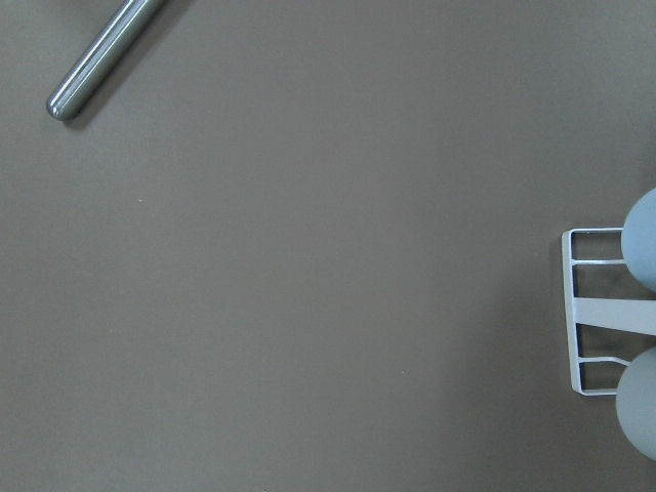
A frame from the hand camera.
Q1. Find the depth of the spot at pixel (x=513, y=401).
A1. 38.5 centimetres

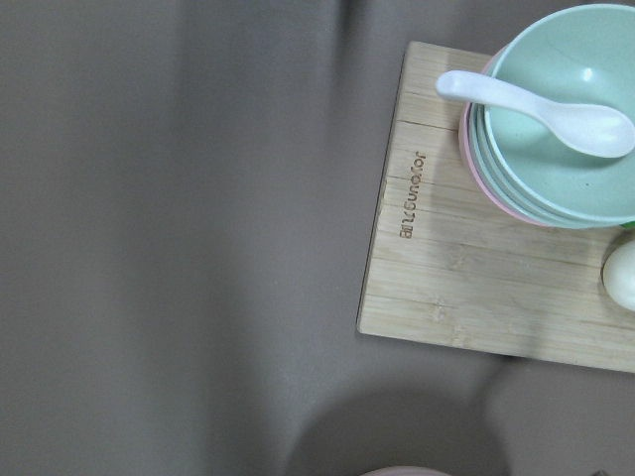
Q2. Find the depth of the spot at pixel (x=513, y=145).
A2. 31.5 centimetres

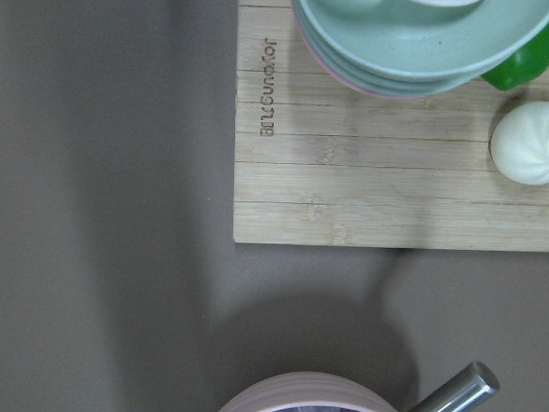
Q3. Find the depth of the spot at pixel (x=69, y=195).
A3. 34.7 centimetres

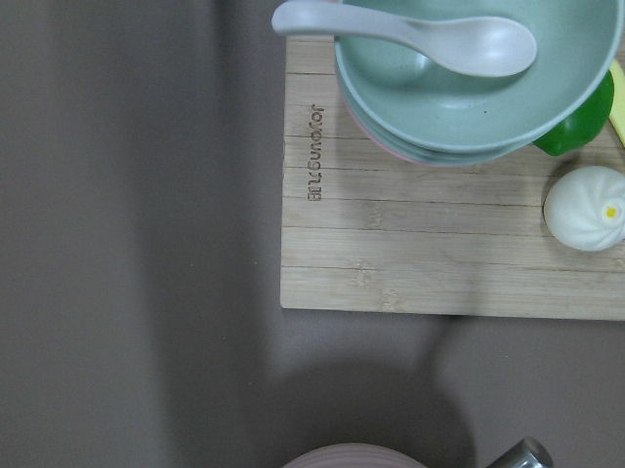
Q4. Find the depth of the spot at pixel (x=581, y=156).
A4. 33.1 centimetres

